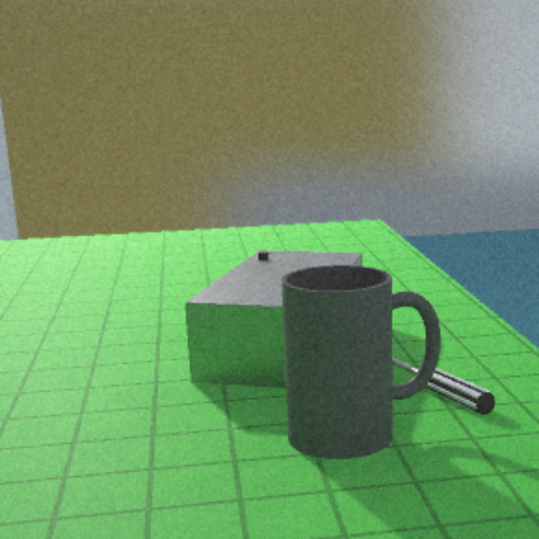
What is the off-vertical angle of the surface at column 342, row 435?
about 0 degrees
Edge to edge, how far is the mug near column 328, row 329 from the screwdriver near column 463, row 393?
about 4 cm
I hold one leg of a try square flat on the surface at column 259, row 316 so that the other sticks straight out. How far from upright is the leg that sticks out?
about 90 degrees
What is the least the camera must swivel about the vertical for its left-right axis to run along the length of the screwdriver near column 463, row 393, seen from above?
about 61 degrees
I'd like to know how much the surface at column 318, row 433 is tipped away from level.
about 90 degrees
